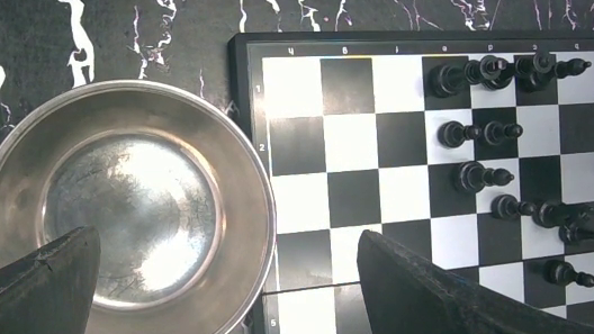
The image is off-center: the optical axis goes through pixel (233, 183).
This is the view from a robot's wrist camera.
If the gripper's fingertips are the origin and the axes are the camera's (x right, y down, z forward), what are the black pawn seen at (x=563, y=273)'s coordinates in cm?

(20.6, 3.9, 15.0)

